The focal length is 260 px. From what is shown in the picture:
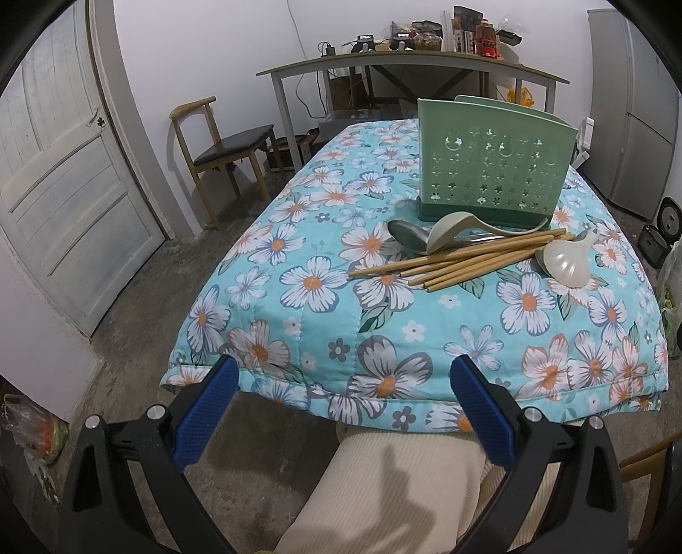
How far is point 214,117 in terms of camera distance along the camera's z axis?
1.156m

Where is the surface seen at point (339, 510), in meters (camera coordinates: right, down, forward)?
(-0.001, 0.168, 0.144)

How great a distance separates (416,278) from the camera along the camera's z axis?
22.5 cm

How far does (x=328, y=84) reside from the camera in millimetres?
1226

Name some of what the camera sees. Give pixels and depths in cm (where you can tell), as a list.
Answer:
- beige soup spoon [460, 228]: 22.0 cm
- white rice paddle [566, 266]
- green perforated utensil holder [490, 170]: 22.8 cm
- wooden chair [221, 149]: 103.9 cm
- floral tablecloth [384, 324]: 20.0 cm
- cluttered desk [408, 72]: 132.4 cm

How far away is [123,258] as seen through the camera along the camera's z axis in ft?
3.552

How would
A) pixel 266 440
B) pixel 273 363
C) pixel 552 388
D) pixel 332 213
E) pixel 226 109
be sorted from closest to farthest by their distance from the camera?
1. pixel 552 388
2. pixel 273 363
3. pixel 332 213
4. pixel 266 440
5. pixel 226 109

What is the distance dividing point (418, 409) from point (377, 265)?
0.137m

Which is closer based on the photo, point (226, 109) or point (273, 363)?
point (273, 363)

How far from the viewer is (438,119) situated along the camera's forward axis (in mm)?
202

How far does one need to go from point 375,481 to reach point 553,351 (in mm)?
175

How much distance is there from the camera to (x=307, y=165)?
17.47 inches

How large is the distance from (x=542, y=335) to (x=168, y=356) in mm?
1050

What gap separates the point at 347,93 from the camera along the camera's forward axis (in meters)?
1.370

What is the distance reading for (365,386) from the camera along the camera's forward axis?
0.645 ft

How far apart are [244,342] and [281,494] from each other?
0.529 meters

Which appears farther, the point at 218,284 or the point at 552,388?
the point at 218,284

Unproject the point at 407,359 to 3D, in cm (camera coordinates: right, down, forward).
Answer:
(4.9, 5.3, 18.4)
